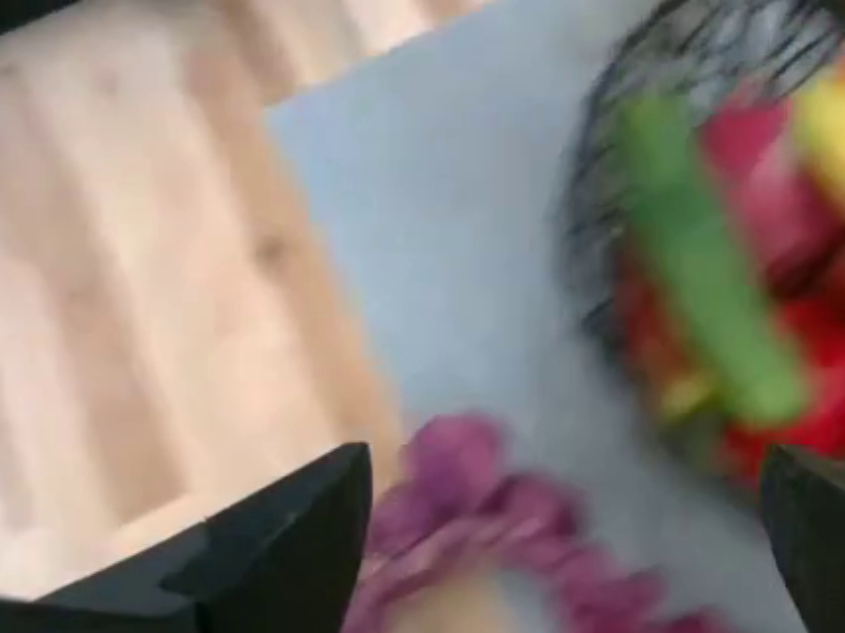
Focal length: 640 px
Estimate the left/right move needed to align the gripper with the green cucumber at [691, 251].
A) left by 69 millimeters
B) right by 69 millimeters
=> B
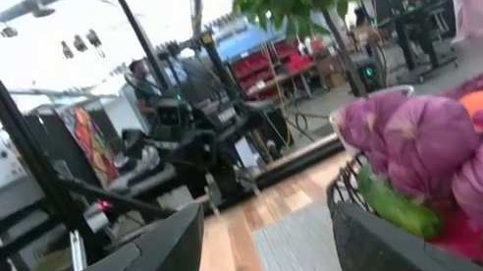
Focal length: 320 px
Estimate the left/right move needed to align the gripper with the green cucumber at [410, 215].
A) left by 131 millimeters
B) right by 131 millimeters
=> B
